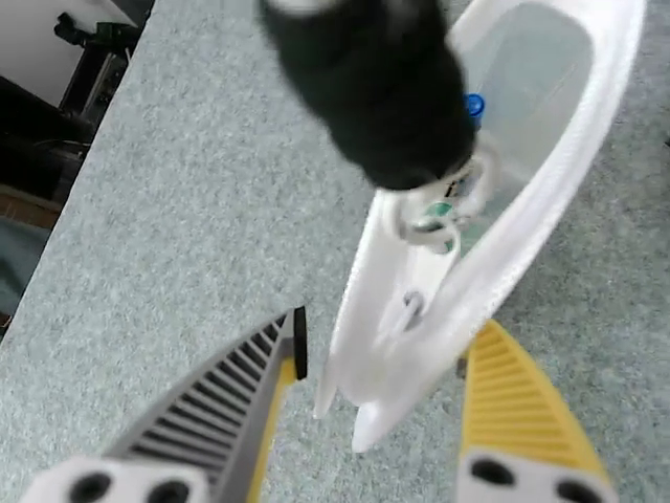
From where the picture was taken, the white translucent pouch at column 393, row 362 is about 14.8 centimeters away.
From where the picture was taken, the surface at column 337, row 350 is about 14.8 centimeters away.
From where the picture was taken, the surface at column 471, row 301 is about 13.1 centimeters away.
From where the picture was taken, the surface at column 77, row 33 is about 139.3 centimeters away.
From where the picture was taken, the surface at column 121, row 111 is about 46.1 centimeters away.
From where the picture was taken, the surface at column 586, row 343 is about 25.7 centimeters away.
